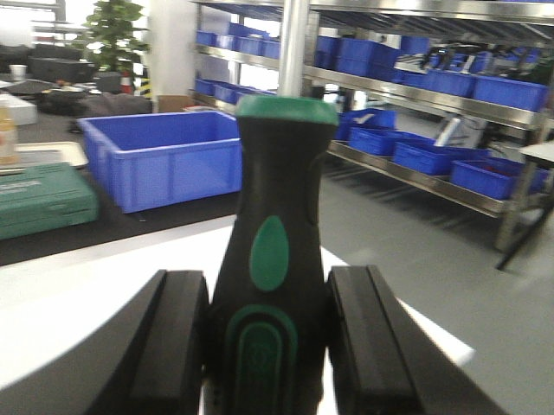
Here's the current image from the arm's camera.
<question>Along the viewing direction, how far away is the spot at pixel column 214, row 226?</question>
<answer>45 inches</answer>
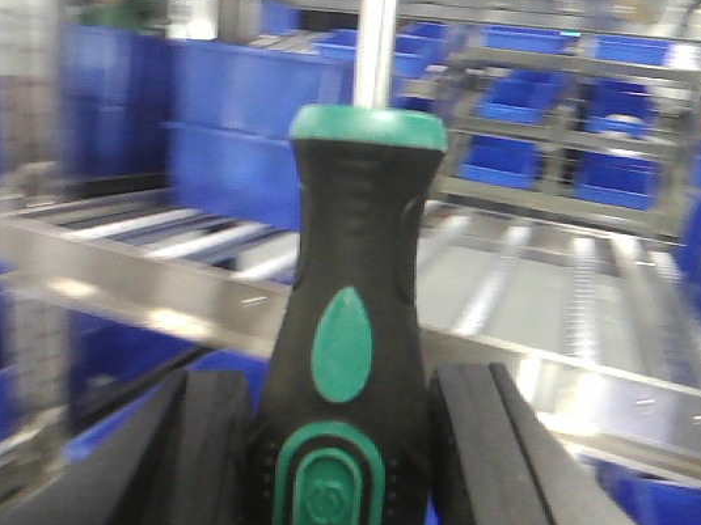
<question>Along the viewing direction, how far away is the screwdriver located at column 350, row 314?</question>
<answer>4 inches</answer>
